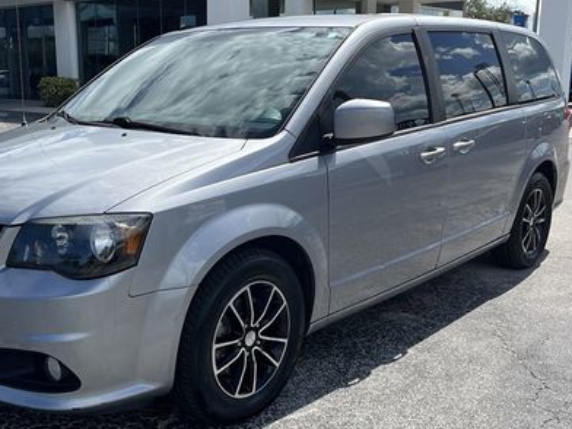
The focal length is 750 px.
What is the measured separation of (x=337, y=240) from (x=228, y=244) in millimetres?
804

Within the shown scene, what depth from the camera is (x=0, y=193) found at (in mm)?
3014

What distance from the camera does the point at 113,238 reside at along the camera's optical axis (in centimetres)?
282

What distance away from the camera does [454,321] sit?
4.85 meters

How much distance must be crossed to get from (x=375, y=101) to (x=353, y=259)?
0.81 meters

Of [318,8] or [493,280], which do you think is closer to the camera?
[493,280]

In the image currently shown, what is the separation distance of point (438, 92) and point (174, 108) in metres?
1.65

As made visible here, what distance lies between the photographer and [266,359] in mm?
3507

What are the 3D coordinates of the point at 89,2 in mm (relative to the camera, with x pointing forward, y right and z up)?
(24537, -6576, 7127)

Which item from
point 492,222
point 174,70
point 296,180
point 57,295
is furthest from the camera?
point 492,222

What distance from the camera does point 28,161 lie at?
11.1ft

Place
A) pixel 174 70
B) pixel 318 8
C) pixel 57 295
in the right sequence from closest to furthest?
pixel 57 295
pixel 174 70
pixel 318 8

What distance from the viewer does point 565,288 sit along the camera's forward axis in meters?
5.65

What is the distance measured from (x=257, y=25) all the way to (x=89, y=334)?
241cm

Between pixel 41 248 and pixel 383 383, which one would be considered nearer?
pixel 41 248

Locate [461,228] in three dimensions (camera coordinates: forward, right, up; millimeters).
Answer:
(4833, 1106, -86)

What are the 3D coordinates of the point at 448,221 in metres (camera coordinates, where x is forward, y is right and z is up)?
(4.65, 0.99, -0.04)

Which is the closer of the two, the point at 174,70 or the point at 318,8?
the point at 174,70

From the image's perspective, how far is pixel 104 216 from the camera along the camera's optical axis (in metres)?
2.84

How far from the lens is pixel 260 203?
3.30 m

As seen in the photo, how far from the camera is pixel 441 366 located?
163 inches

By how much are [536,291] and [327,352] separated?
201 cm

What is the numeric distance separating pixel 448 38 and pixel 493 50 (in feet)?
2.33
